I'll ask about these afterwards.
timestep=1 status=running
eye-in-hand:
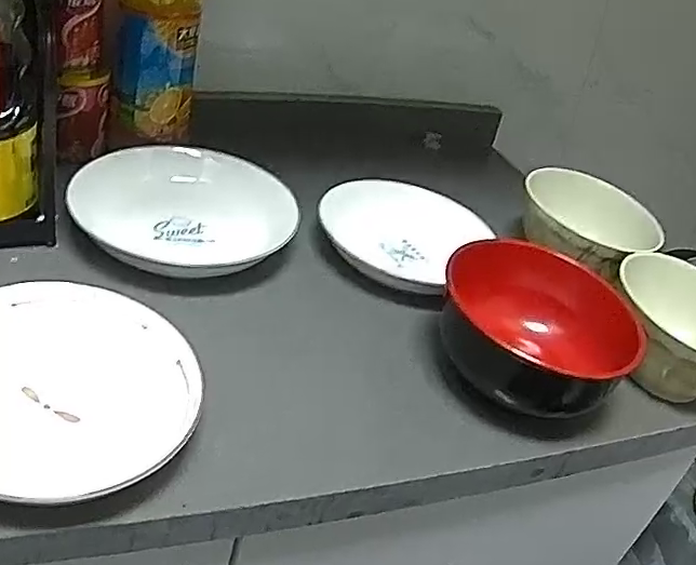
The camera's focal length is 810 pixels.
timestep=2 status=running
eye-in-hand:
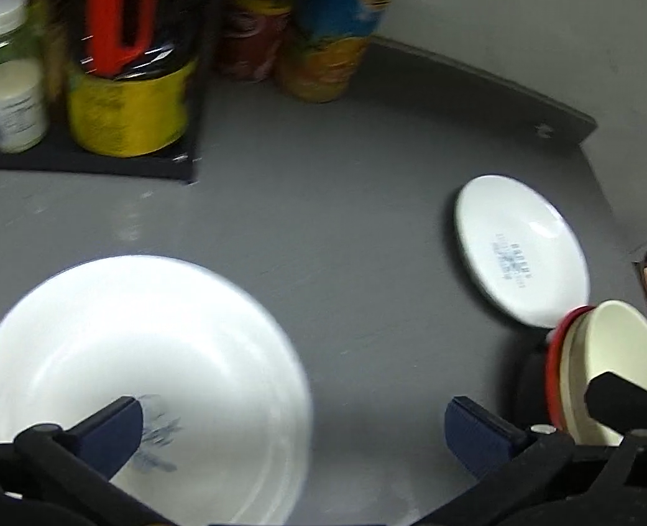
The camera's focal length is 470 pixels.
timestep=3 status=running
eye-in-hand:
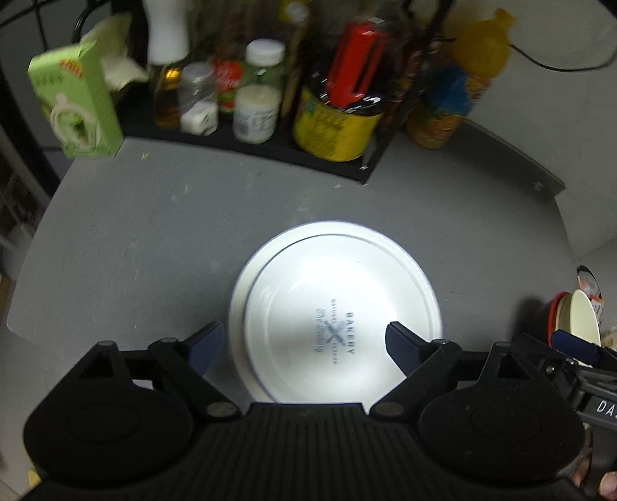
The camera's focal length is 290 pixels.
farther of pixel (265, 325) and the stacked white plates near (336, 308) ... stacked white plates near (336, 308)
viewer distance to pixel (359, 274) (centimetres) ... 29.0
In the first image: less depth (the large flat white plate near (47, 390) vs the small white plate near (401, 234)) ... large flat white plate
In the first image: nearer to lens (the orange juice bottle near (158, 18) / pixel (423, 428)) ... pixel (423, 428)
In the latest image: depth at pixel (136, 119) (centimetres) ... 31.7
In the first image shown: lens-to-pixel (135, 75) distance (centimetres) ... 71.9
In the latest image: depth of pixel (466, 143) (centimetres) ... 47.5
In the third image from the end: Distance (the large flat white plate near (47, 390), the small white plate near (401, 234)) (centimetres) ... 38.4
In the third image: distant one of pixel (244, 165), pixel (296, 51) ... pixel (244, 165)
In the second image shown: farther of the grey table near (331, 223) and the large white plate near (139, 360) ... grey table
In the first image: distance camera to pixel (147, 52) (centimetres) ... 70.5
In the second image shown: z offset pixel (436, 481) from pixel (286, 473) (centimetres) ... 6.2
